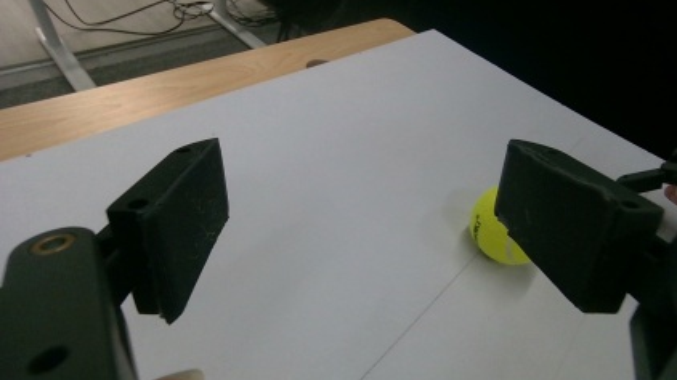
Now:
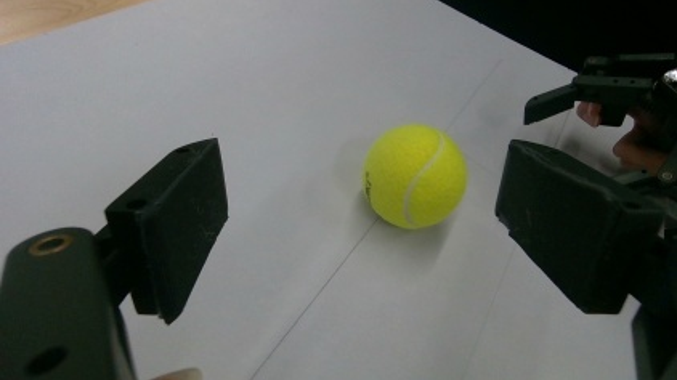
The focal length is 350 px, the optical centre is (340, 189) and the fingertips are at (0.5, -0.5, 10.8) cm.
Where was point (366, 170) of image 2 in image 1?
[476, 213]
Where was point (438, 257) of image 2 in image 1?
[528, 289]
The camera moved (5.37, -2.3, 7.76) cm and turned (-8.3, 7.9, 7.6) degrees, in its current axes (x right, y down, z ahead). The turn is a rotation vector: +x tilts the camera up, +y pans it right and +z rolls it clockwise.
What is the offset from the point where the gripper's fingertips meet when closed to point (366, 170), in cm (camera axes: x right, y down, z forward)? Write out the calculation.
Same point in image 1: (476, 213)
Lens distortion: small
Corrected for the turn = (476, 213) rotated by (8.3, -7.9, -7.6) degrees = (422, 148)
Disparity in x = 422 − 366 = 56 px
Pixels from centre = 422 − 340 = 82 px
Depth = (focal length × move right − pixels from centre × move ahead) ÷ disparity = (350 × 5.37 − 82 × 7.76) ÷ 56 = (1879.5 − 636.32) ÷ 56 = 1243.18 ÷ 56 = 22.2 cm
Right of the camera = (x − centre x) × depth ÷ focal length = (366 − 340) × 22.2 ÷ 350 = 1.6 cm
Down from the camera = (y − centre y) × depth ÷ focal length = (170 − 189) × 22.2 ÷ 350 = -1.2 cm
From the fingertips = (right, down, depth) − fingertips = (1.6, -1.2, 22.2) − (0.5, -0.5, 10.8) = (1.1, -0.7, 11.4) cm
Between the fingers? no
